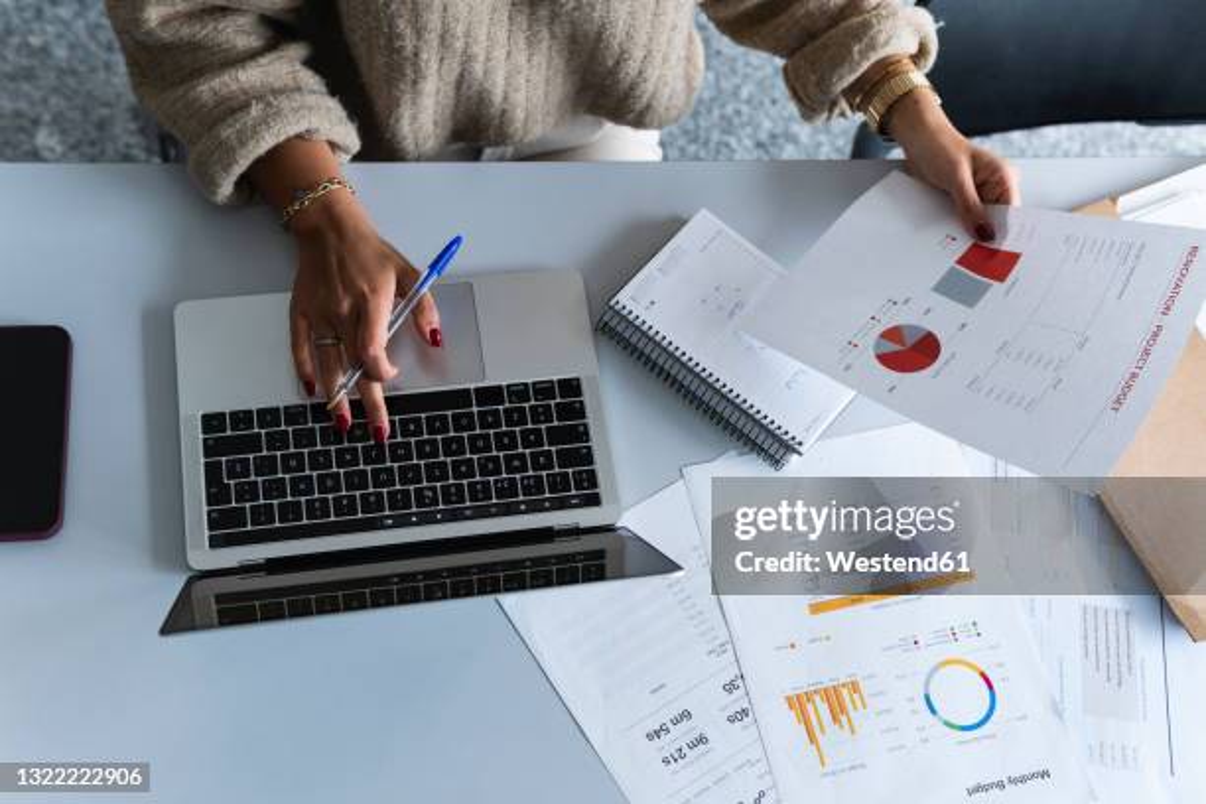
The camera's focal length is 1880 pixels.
How long is the blue ballpoint pen from one end to the other in centimeters? Roughly is fine.
Answer:
15 centimeters
How long is the laptop keyboard at (399, 471) from one end to the other in centimeters? Roughly is fine.
Answer:
27 centimeters
How long is the spiral notebook from one end to the other in centimeters? Roughly is fine.
Answer:
18 centimeters
How long is the laptop from one end to the other in centimeters? Roughly is fine.
Answer:
29 centimeters
